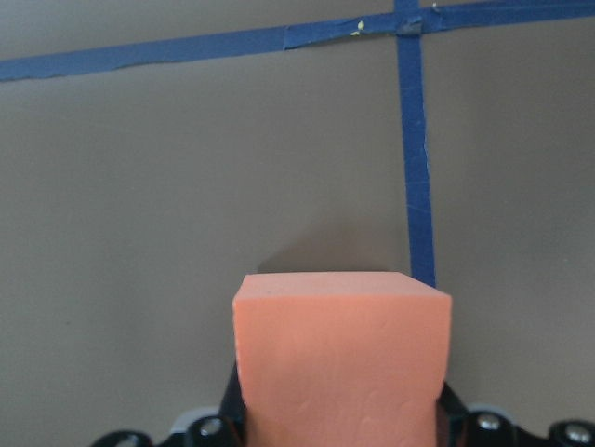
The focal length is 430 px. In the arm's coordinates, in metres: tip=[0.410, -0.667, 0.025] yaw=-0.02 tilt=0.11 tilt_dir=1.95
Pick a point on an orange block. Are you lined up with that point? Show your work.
Orange block: pixel (341, 351)
Where the gripper would land: (331, 380)
Error right in the image ~ 0.003 m
Error up in the image ~ 0.022 m
Image right, in the arm's axes = (cos(yaw), sin(yaw)) = (cos(-0.02), sin(-0.02)) = (1.000, -0.020)
Image up, in the arm's axes = (-sin(yaw), cos(yaw)) = (0.020, 1.000)
Move = error right * image right + error up * image up = 0.003 * (1.000, -0.020) + 0.022 * (0.020, 1.000) = (0.003, 0.022) m
Goal = tip + move = (0.410, -0.667) + (0.003, 0.022) = (0.413, -0.645) m
Length of the move = sqrt(0.003**2 + 0.022**2) = 0.022 m
Lined up (within 0.02 m)? 0.022 >= 0.02, so no
